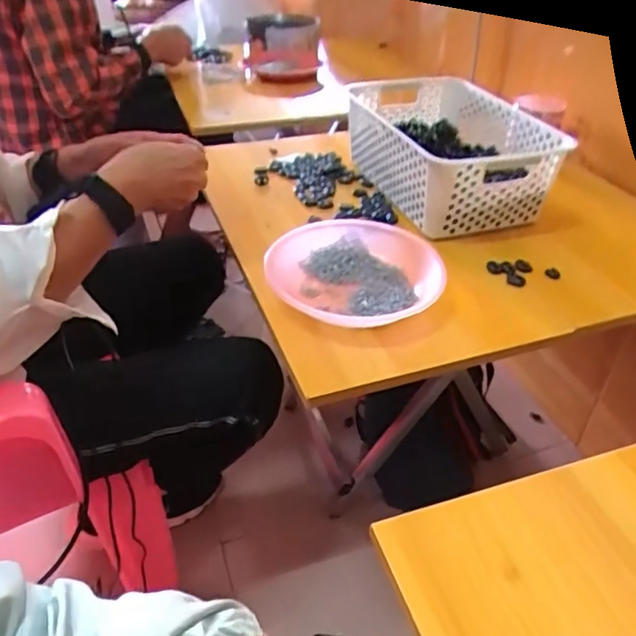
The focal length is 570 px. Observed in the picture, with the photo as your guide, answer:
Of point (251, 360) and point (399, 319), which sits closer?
point (399, 319)

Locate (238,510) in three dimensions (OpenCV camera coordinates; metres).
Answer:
(-0.139, 0.336, 0.990)

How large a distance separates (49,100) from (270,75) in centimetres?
42.5

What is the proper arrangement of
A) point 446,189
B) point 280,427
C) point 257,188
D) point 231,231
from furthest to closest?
1. point 280,427
2. point 257,188
3. point 231,231
4. point 446,189

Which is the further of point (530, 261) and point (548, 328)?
point (530, 261)

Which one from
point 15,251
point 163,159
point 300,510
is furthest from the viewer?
point 300,510

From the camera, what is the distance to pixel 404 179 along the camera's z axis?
72.2 centimetres

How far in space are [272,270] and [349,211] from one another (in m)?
0.21

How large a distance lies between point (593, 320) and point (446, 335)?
161mm

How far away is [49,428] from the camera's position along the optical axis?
505mm

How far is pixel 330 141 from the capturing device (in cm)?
104.0

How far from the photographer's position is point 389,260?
2.173 feet

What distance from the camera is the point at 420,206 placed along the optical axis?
2.293 ft

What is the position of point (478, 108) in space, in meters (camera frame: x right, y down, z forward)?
(0.233, -0.304, 0.823)

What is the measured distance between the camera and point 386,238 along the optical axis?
686 millimetres

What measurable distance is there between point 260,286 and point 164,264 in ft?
0.86

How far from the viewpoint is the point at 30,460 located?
20.90 inches

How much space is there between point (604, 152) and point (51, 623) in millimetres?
934

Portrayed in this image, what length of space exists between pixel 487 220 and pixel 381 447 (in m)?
0.40

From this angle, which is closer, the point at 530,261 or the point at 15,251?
the point at 15,251

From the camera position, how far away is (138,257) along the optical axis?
874mm

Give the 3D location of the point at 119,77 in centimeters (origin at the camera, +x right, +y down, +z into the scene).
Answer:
(-33.0, -39.9, 94.3)

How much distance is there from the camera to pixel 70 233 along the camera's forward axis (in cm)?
50.6
